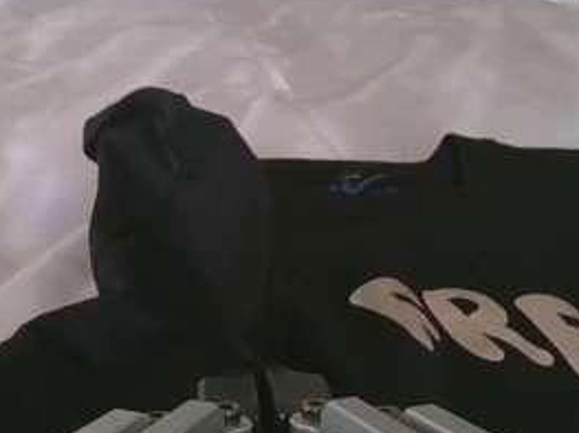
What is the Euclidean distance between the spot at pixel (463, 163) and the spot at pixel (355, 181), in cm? 8.8 centimetres
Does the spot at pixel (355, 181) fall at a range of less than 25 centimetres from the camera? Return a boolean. False
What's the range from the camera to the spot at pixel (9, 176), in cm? 47.6 centimetres
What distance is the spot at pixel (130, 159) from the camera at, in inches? 13.6 inches
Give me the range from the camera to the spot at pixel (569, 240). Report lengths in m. 0.431 metres
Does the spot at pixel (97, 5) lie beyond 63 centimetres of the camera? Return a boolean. True
